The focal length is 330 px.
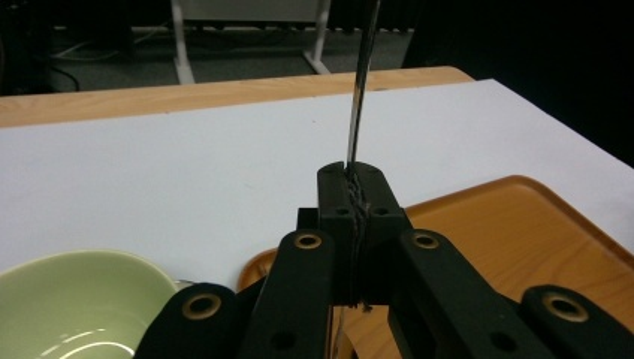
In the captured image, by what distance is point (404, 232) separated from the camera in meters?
0.076

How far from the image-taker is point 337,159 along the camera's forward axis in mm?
380

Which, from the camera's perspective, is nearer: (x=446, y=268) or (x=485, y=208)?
(x=446, y=268)

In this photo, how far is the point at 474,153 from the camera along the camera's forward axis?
0.441m

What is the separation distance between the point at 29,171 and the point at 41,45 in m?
1.467

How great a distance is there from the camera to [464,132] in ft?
1.566

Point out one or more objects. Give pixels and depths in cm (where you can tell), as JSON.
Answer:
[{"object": "utensil", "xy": [359, 97]}, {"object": "green bowl", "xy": [66, 299], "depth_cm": 18.3}]

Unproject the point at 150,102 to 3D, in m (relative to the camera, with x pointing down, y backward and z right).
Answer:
(-0.102, -0.425, -0.220)

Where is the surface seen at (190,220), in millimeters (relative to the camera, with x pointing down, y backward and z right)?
(36, -285, -111)

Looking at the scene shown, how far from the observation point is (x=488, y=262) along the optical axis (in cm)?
30.4

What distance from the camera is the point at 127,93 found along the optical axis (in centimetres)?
43.2

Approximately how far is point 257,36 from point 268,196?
6.588 ft

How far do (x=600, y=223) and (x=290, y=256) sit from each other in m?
0.463

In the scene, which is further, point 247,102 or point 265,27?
point 265,27

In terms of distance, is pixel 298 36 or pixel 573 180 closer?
pixel 573 180

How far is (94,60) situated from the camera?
60.96 inches

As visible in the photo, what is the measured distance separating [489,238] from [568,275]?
0.077m

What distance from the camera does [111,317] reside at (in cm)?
19.6
